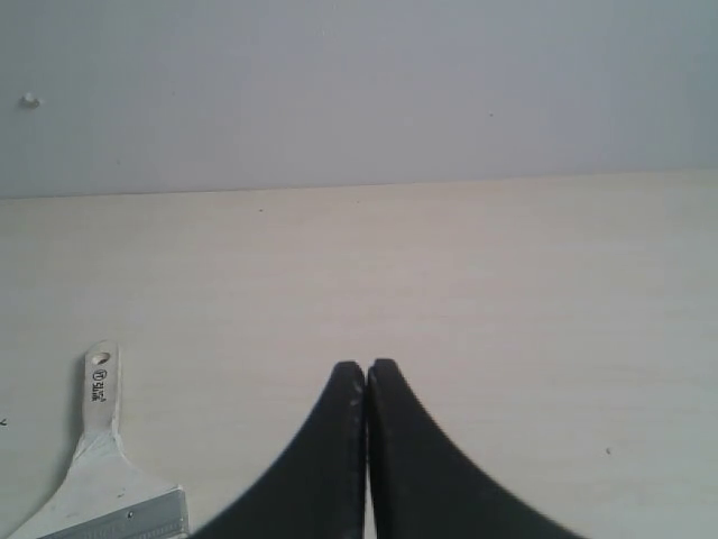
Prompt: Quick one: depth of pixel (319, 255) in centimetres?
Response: 54.6 centimetres

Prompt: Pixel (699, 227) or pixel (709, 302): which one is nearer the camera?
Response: pixel (709, 302)

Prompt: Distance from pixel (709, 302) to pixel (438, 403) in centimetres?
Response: 24.4 centimetres

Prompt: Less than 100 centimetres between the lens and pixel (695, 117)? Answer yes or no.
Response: yes

